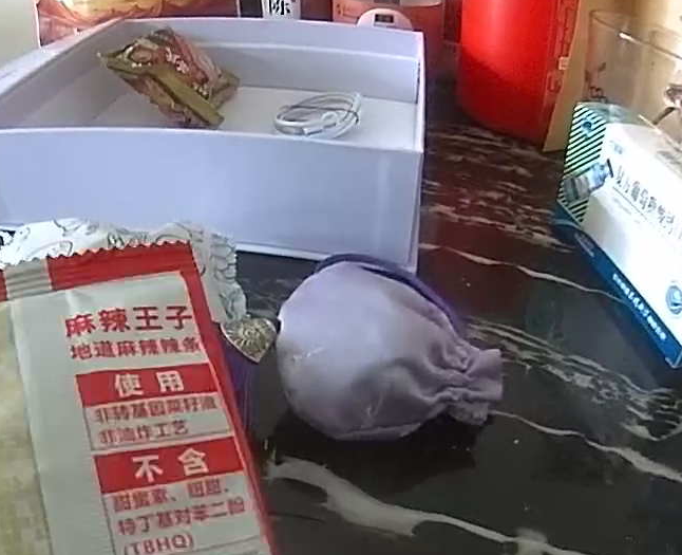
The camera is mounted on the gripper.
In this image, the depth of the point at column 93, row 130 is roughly 11 inches.
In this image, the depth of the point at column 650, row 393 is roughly 10 inches.
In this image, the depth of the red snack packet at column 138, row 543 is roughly 4 inches.
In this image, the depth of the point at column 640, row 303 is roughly 11 inches.
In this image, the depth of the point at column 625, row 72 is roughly 13 inches.
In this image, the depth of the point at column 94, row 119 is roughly 17 inches.
